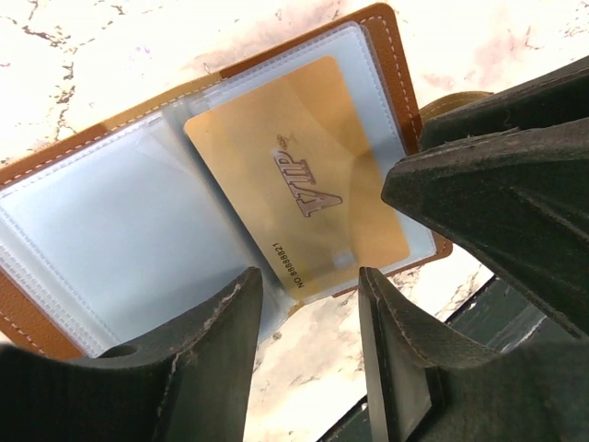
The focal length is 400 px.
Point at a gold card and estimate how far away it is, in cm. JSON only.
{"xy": [280, 140], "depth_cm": 13.3}
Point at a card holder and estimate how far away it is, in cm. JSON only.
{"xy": [96, 237], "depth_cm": 12.1}
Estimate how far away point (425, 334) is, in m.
0.084
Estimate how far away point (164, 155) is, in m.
0.126
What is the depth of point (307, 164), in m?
0.139
